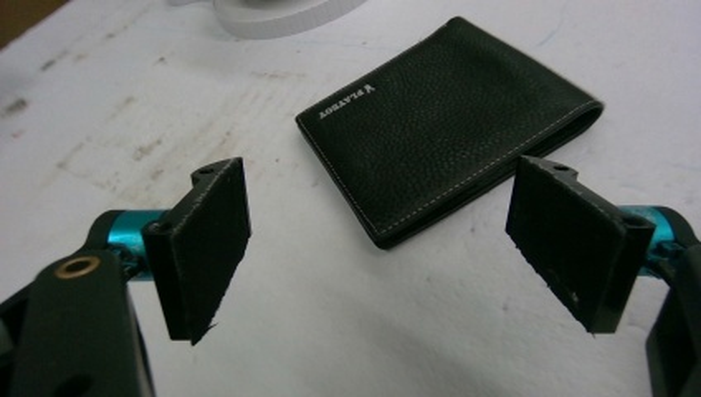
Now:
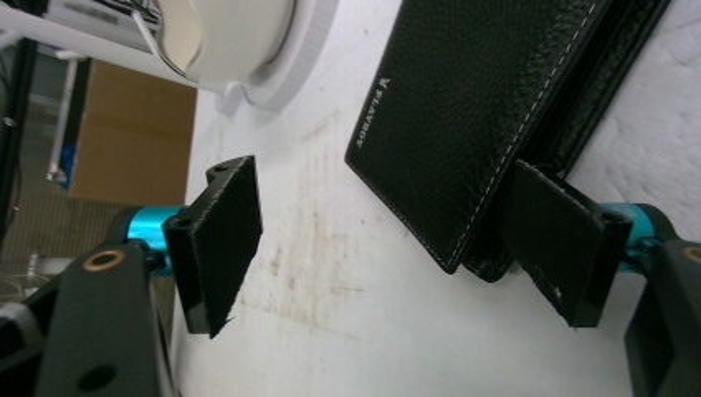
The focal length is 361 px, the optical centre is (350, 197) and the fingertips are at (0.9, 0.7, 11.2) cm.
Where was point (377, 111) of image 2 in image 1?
[352, 103]
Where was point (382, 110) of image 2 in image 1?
[358, 104]
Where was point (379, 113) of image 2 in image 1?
[353, 105]
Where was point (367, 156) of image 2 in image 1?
[326, 127]
